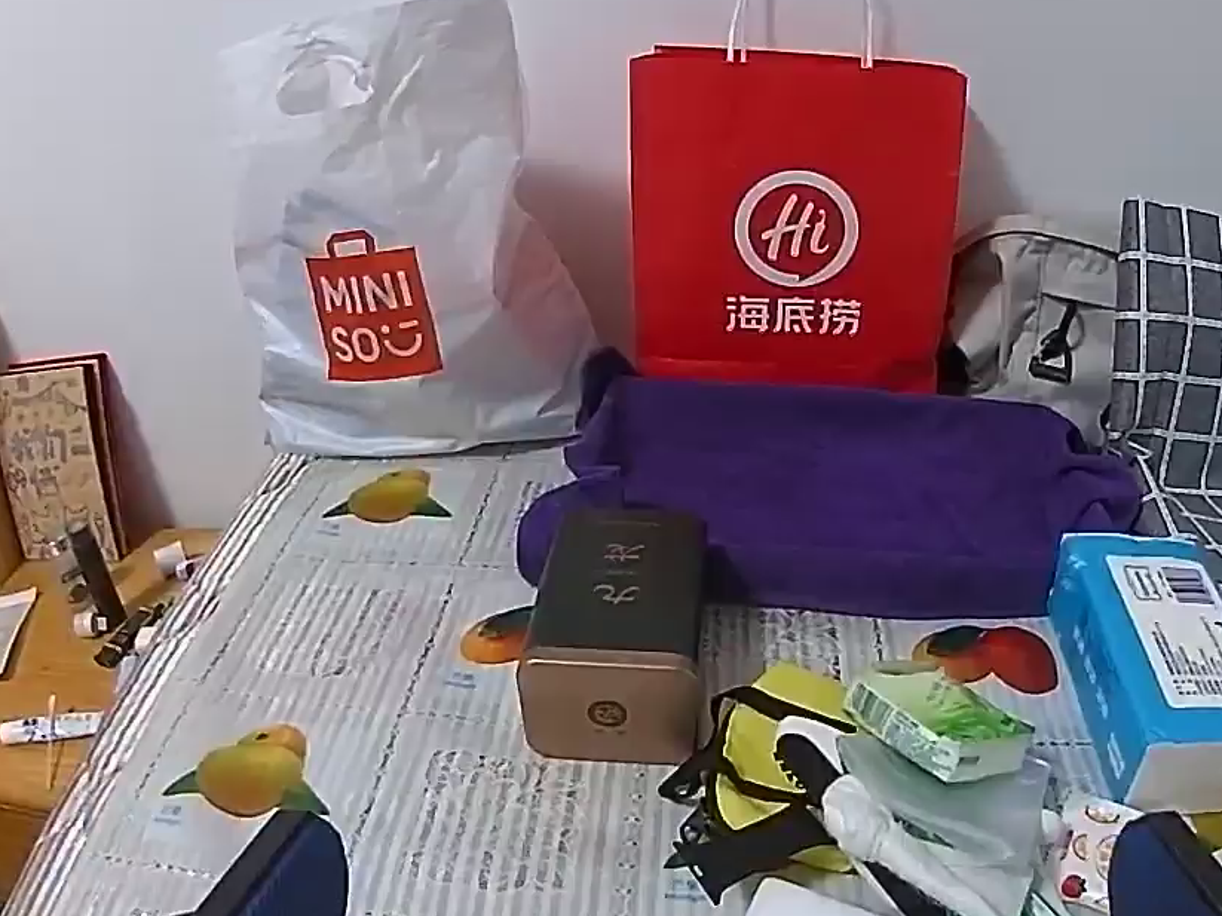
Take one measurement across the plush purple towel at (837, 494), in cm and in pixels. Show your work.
True size: about 36.3 cm
Edges: (571, 468), (1131, 523)
Apparent size = sqrt((1131 - 571)^2 + (523 - 468)^2) = 563 px
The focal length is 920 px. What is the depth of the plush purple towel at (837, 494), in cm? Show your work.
Depth = focal length * true size / apparent size = 920 * 36.3 / 563 = 59.3 cm
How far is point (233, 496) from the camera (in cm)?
85.5
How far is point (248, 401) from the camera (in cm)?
79.3
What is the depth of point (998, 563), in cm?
50.5
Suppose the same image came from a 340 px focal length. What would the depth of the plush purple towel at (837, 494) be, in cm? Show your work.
Depth = focal length * true size / apparent size = 340 * 36.3 / 563 = 21.9 cm
